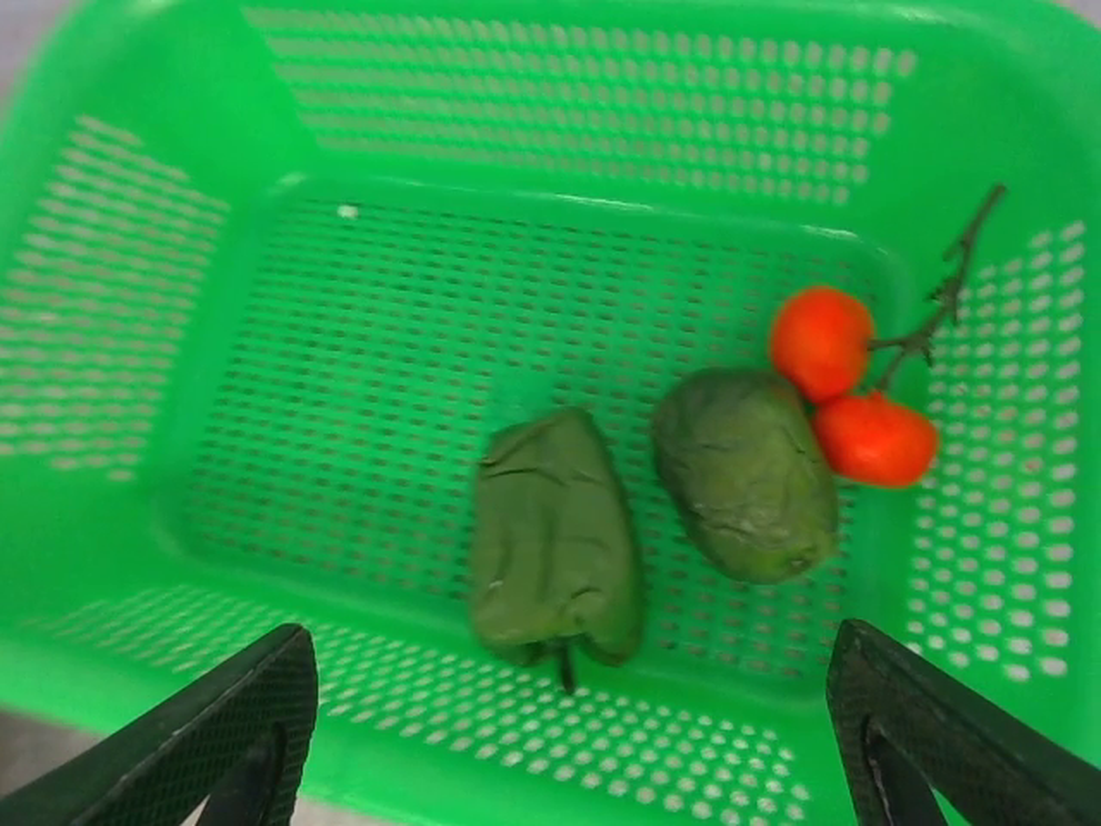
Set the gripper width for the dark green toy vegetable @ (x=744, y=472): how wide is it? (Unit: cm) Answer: 4.8
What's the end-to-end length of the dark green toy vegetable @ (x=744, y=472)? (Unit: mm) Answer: 71
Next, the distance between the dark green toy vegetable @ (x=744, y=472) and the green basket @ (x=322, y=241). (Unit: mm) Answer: 223
